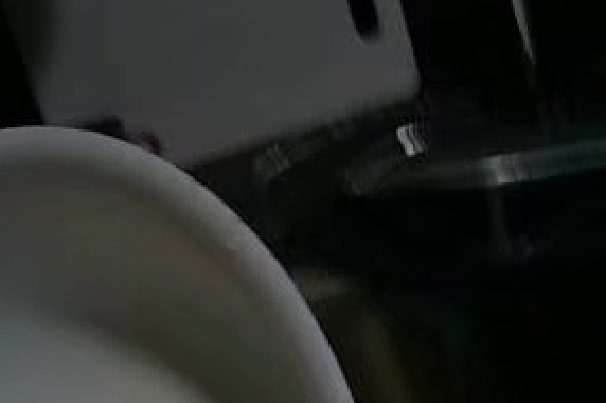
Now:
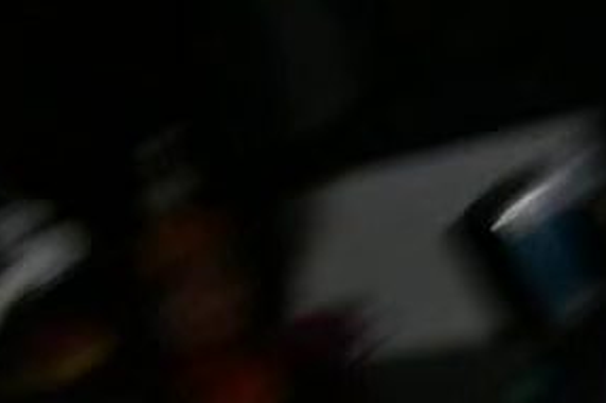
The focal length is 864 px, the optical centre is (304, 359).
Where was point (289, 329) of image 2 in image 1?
hidden
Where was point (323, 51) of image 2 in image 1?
out of view
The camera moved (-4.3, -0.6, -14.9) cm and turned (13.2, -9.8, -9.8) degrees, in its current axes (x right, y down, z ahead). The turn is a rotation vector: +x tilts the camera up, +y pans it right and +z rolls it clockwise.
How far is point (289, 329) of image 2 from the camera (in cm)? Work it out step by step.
Same point in image 1: hidden, so can't triangulate
Depth ≈ 87.9 cm
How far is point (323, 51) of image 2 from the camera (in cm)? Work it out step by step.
Same point in image 1: out of view, so can't triangulate
Depth ≈ 89.9 cm
